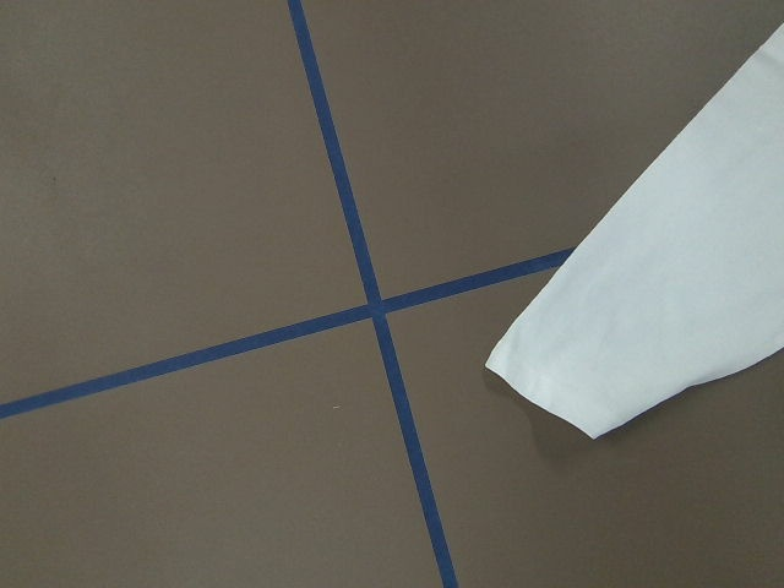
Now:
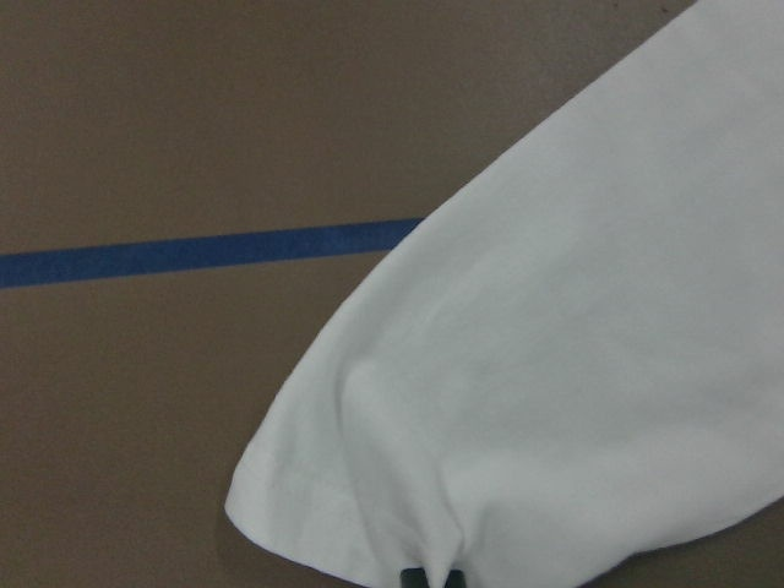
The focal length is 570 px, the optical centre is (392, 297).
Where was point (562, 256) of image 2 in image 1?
[649, 253]
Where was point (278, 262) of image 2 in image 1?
[515, 278]
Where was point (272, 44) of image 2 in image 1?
[494, 176]
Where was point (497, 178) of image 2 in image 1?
[612, 220]
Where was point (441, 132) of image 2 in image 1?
[580, 202]
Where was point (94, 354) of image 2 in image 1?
[449, 328]
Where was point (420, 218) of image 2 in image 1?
[576, 246]
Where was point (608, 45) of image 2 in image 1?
[663, 135]
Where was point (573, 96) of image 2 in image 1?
[647, 167]
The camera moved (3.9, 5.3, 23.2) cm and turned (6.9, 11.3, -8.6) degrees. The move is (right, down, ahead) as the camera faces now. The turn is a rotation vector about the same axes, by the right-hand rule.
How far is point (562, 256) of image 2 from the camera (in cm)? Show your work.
In image 1: (649, 253)
Lens distortion: small
With the camera's turn undone = (649, 253) rotated by (-6.9, -11.3, 8.6) degrees = (522, 351)
Parallax in y = 351 - 256 = 95 px
Pixels from centre = 351 - 297 = 54 px
Depth = (focal length * move down - pixels from centre * move ahead) / parallax = (570 * 5.3 - 54 * 23.2) / 95 = (3021 - 1252.8) / 95 = 1768.2 / 95 = 18.6 cm
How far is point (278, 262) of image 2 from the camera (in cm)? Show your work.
In image 1: (515, 278)
Lens distortion: small
With the camera's turn undone = (515, 278) rotated by (-6.9, -11.3, 8.6) degrees = (398, 356)
Parallax in x = 398 - 278 = 120 px
Pixels from centre = 398 - 392 = 6 px
Depth = (focal length * move right - pixels from centre * move ahead) / parallax = (570 * 3.9 - 6 * 23.2) / 120 = (2223 - 139.2) / 120 = 2083.8 / 120 = 17.4 cm
